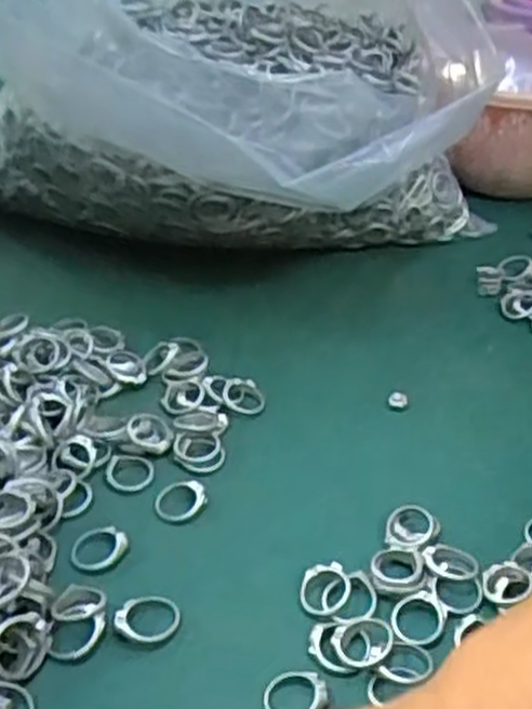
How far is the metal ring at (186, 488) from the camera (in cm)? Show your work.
Edge pixels: (154, 502), (207, 502)
Physical size ≈ 2.3 cm
Size in pixels = 207 − 154 = 53 px
Focal length ≈ 860 px
Depth = focal length × physical size / size in pixels = 860 × 2.3 / 53 = 37.3 cm
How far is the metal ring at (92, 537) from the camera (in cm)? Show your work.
Edge pixels: (71, 549), (128, 549)
Physical size ≈ 2.3 cm
Size in pixels = 128 − 71 = 57 px
Depth = focal length × physical size / size in pixels = 860 × 2.3 / 57 = 34.7 cm
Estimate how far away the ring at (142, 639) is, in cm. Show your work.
Edge pixels: (113, 620), (180, 620)
Physical size ≈ 2.5 cm
Size in pixels = 180 − 113 = 67 px
Depth = focal length × physical size / size in pixels = 860 × 2.5 / 67 = 32.1 cm
